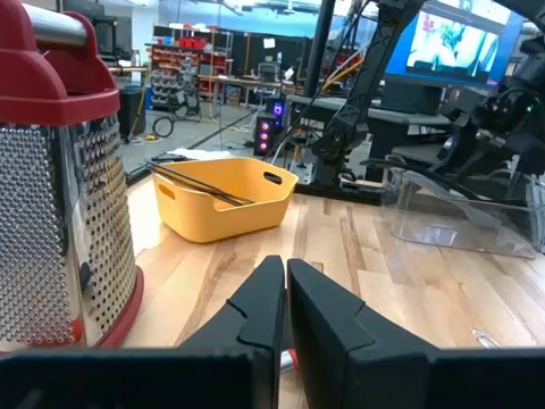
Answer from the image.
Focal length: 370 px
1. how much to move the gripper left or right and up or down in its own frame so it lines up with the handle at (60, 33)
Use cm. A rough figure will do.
15 cm to the left and 8 cm up
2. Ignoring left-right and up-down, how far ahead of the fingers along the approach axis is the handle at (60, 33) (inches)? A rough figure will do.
About 7 in
